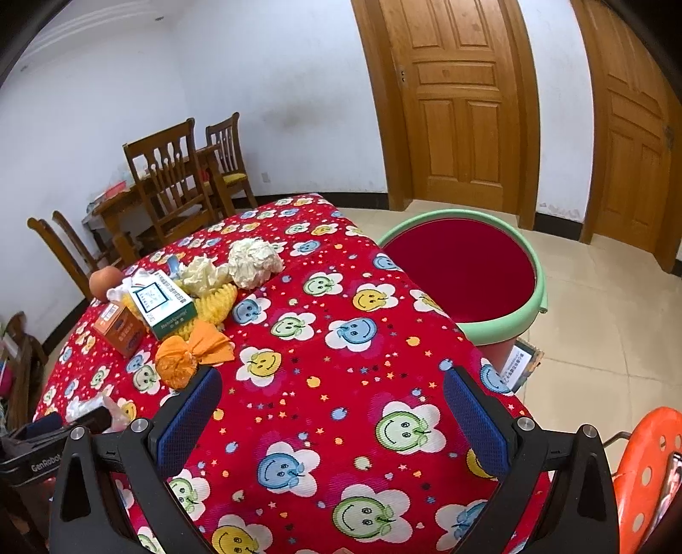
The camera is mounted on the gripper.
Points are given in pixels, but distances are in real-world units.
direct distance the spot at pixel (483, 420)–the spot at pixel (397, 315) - 13.3 cm
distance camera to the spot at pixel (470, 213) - 35.4 cm
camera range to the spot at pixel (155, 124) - 175.6 cm
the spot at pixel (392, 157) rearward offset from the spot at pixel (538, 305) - 126.2 cm
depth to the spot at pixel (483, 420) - 6.9 cm
